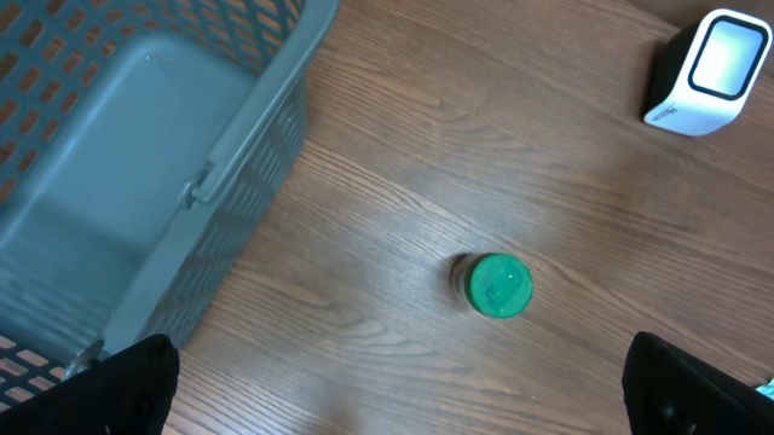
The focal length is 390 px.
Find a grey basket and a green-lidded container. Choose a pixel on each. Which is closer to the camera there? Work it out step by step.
Grey basket: at (154, 88), depth: about 46.8 cm
Green-lidded container: at (490, 276), depth: about 39.4 cm
Comparison: 39.4 < 46.8
Closer to the camera: green-lidded container
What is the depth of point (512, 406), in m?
0.467
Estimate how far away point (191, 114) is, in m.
0.469
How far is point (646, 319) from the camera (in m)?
0.491
